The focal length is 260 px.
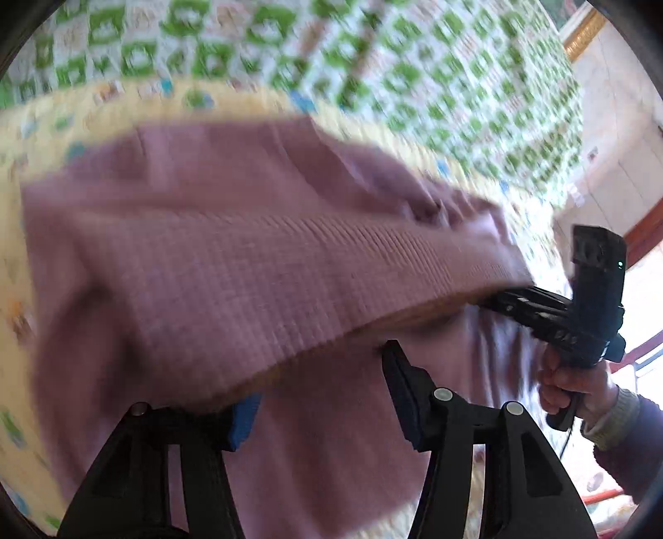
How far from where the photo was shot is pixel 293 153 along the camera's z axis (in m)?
0.162

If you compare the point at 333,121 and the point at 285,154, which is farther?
the point at 333,121

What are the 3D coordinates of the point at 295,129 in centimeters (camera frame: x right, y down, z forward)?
(-2.2, -11.0, 16.4)

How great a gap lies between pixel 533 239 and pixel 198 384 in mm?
668

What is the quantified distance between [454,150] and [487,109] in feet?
0.347

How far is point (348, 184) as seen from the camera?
6.73 inches

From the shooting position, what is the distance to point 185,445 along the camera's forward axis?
51 mm

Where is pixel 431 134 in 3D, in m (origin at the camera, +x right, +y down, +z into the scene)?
(0.165, -0.226, 0.328)

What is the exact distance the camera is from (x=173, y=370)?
6.5 cm

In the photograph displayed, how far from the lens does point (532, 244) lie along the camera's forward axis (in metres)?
0.433

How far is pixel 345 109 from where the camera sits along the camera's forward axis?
25.1 cm

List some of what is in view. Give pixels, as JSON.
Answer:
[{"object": "mauve knitted sweater", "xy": [232, 265]}]

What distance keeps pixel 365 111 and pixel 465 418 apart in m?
0.329

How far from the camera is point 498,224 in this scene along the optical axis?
0.302 metres

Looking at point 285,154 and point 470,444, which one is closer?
point 470,444

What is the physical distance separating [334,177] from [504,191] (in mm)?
512

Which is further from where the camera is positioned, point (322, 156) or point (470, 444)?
point (322, 156)

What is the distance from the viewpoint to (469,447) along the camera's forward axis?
5.0 cm
